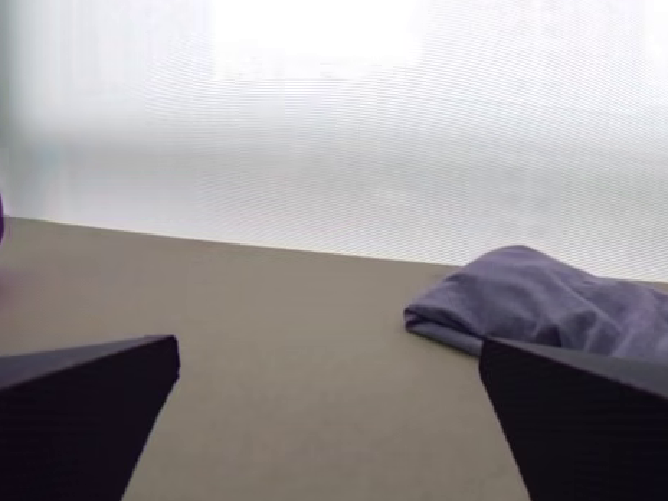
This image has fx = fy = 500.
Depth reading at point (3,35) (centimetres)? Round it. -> 68 cm
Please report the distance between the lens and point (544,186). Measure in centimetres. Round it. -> 56 cm
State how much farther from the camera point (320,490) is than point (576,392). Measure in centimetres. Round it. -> 18 cm
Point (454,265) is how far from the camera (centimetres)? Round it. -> 61 cm
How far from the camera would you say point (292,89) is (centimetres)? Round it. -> 60 cm
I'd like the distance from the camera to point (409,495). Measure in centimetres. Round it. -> 24 cm
